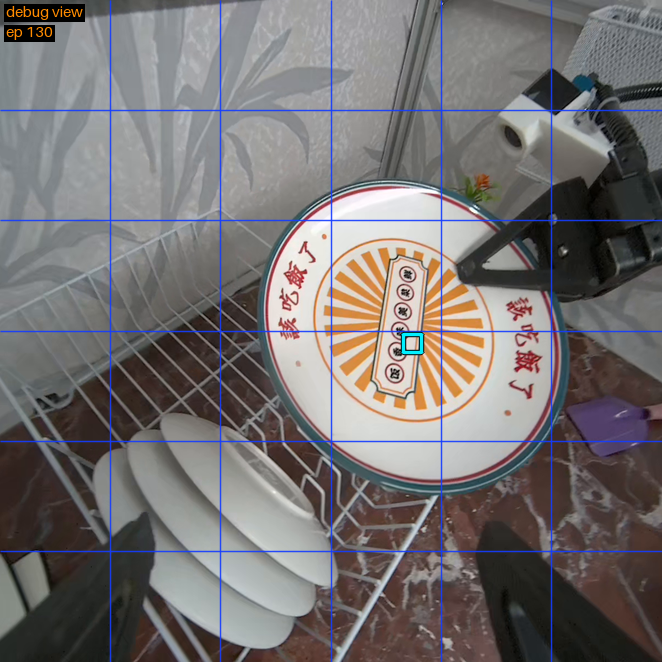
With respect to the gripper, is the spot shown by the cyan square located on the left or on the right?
Right.
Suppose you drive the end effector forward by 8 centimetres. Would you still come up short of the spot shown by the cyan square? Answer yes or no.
Yes.
